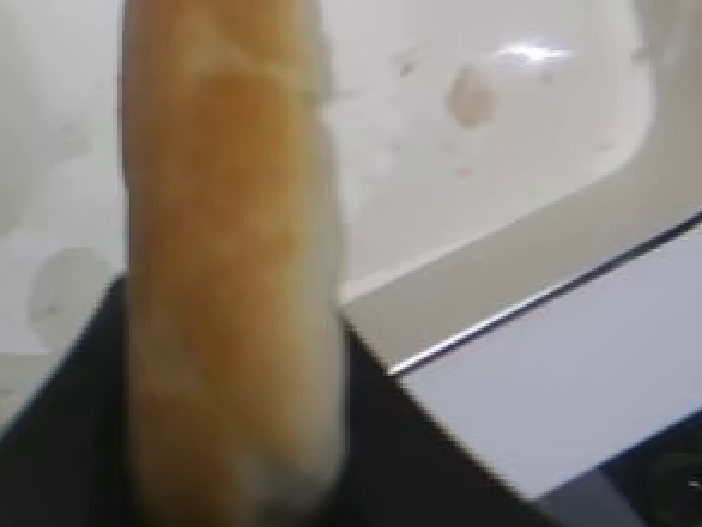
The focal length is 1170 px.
[request] How much extra depth does pixel [113, 300] have over pixel [370, 489]?
[reply] ~3.0 centimetres
[request] Which is nearer to the camera, would you say: pixel [185, 252] or pixel [650, 410]?
[reply] pixel [185, 252]
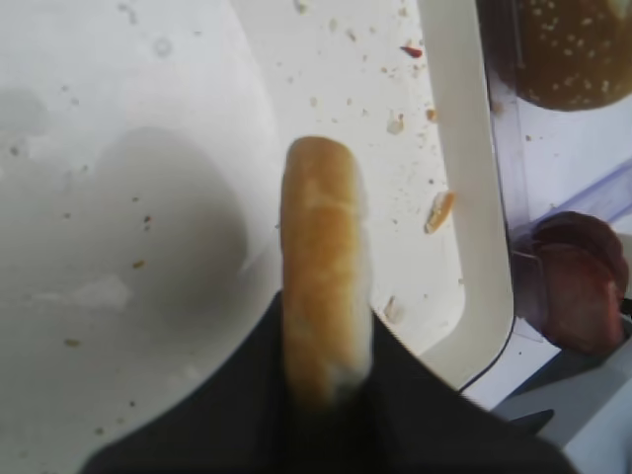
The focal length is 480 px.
[request] How much extra depth does pixel [502, 42] have over pixel [2, 113]?
[reply] ~7.6 centimetres
[request] Which is nearer to the camera, would you say: pixel [511, 15] or pixel [527, 186]?
[reply] pixel [511, 15]
